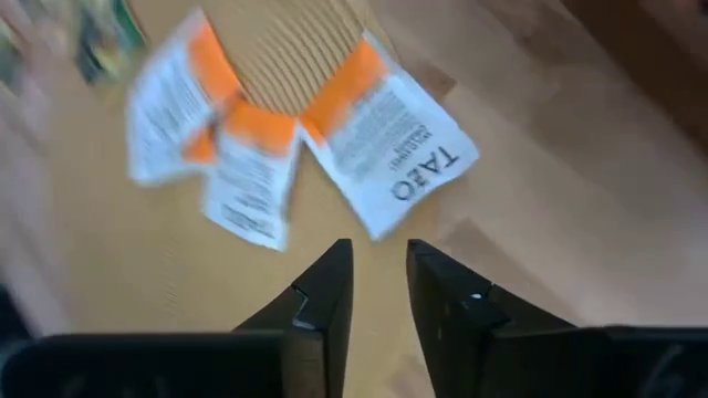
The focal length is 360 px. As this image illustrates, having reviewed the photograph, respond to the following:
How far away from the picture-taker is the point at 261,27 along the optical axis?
20.7 centimetres

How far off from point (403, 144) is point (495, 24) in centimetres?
6.4

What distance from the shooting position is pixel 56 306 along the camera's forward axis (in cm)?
36.1

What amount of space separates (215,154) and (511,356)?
212 mm

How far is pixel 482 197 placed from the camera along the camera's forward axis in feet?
0.538

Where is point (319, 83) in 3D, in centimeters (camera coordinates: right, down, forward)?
(-1.7, -6.1, 19.3)

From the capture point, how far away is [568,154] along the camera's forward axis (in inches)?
5.79

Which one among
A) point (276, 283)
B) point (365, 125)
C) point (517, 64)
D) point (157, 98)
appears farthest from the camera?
point (157, 98)

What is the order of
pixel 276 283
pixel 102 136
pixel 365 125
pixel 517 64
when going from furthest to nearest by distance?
pixel 102 136 → pixel 276 283 → pixel 365 125 → pixel 517 64

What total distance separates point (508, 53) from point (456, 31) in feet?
0.083

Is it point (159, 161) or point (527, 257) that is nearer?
point (527, 257)

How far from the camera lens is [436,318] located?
3.27 inches

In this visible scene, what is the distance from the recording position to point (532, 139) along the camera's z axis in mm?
152

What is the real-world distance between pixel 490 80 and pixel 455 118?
0.072 feet

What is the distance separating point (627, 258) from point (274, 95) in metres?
0.187

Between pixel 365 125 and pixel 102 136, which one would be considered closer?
pixel 365 125

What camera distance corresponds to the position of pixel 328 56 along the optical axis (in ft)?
0.621

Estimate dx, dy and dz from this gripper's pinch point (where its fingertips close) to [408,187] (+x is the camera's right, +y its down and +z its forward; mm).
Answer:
(17, -24, 60)

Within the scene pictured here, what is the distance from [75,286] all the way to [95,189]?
10.7 cm

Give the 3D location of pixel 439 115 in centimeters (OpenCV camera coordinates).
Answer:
(3.9, -3.7, 16.0)

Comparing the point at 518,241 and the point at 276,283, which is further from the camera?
the point at 276,283

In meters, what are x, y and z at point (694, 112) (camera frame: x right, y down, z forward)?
(0.122, -0.031, 0.127)

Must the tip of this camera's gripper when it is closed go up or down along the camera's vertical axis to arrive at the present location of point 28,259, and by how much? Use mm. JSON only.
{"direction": "down", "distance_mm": 46}

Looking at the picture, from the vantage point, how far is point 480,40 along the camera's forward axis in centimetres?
15.7

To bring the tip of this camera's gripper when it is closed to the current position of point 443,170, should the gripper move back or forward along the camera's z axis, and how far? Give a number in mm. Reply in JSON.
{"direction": "forward", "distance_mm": 52}

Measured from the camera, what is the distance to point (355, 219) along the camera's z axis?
192 mm

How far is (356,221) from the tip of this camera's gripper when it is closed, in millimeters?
83
